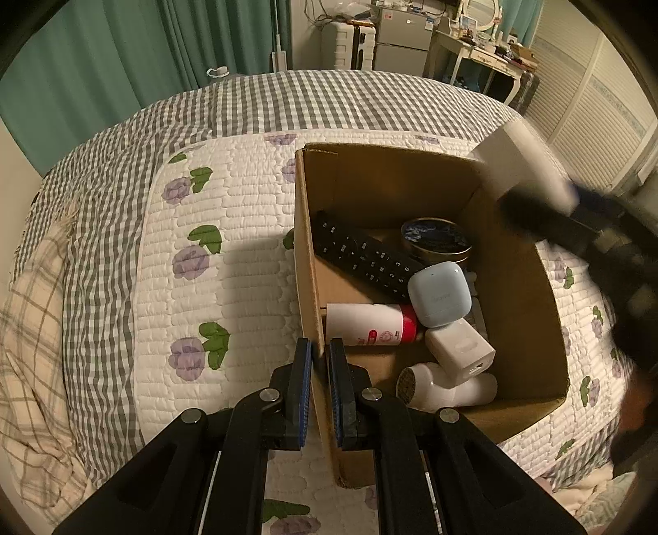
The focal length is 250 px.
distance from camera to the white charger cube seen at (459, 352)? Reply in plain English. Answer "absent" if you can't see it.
I'd estimate 16.5 cm.
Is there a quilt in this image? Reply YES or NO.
YES
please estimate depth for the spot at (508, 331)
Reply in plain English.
About 18.6 cm from the camera.
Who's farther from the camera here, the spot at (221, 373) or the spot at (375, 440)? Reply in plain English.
The spot at (221, 373) is farther.
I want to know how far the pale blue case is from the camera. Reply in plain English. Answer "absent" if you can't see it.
It's about 17.9 cm away.
